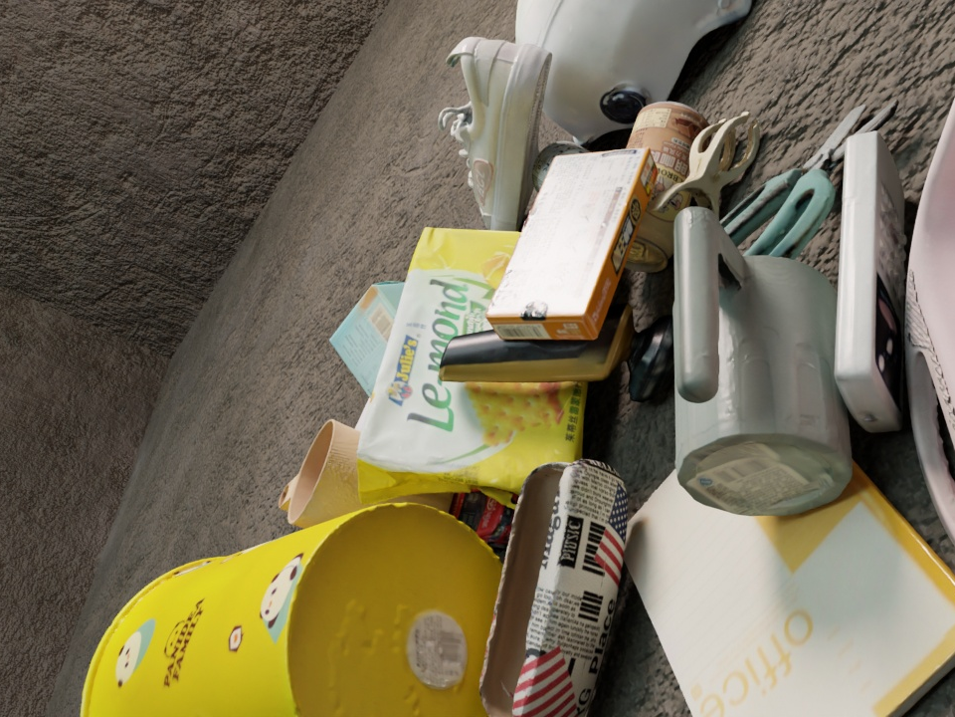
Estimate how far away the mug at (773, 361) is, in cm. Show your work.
Opposite edges: (705, 207), (711, 507)
Actual size ~ 14.4 cm
Size in pixels = sqrt((711 - 705)**2 + (507 - 207)**2) = 300 px
Focal length ~ 910 px
Depth = focal length * actual size / size in pixels = 910 * 14.4 / 300 = 43.7 cm
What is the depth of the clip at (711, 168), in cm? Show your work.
Opposite edges: (649, 211), (750, 113)
Actual size ~ 9.8 cm
Size in pixels = sqrt((750 - 649)**2 + (211 - 113)**2) = 141 px
Depth = focal length * actual size / size in pixels = 910 * 9.8 / 141 = 63.2 cm
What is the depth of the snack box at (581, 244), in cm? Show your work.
Opposite edges: (608, 150), (536, 340)
Actual size ~ 13.6 cm
Size in pixels = sqrt((608 - 536)**2 + (340 - 150)**2) = 203 px
Depth = focal length * actual size / size in pixels = 910 * 13.6 / 203 = 61.0 cm
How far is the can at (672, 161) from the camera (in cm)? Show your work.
Opposite edges: (674, 101), (643, 271)
Actual size ~ 12.8 cm
Size in pixels = sqrt((674 - 643)**2 + (271 - 101)**2) = 173 px
Depth = focal length * actual size / size in pixels = 910 * 12.8 / 173 = 67.3 cm
